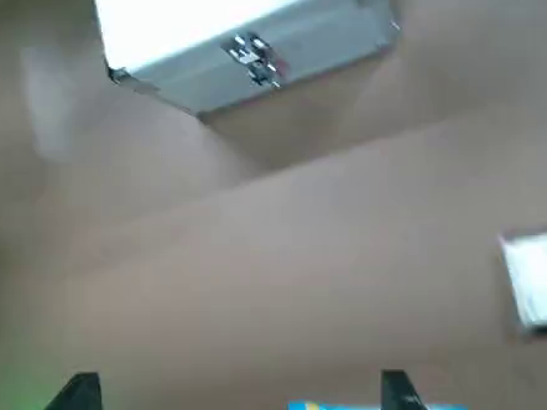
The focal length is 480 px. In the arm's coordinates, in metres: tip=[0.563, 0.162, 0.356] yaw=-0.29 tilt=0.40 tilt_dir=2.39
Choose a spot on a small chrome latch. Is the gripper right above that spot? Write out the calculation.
Small chrome latch: at (246, 50)
Going straight down, the gripper lands at: (387, 279)
Offset right in the image ≈ -0.099 m
Offset up in the image ≈ 0.207 m
Image right, in the arm's axes = (cos(yaw), sin(yaw)) = (cos(-0.29), sin(-0.29)) = (0.958, -0.286)
Image up, in the arm's axes = (-sin(yaw), cos(yaw)) = (0.286, 0.958)
Move = offset right × image right + offset up × image up = -0.099 × (0.958, -0.286) + 0.207 × (0.286, 0.958) = (-0.036, 0.227) m
New position = tip + move = (0.563, 0.162) + (-0.036, 0.227) = (0.527, 0.389) m
Length of the move = √((-0.036)² + 0.227²) = 0.230 m
Lined up (within 0.02 m)? 0.230 ≥ 0.02, so no
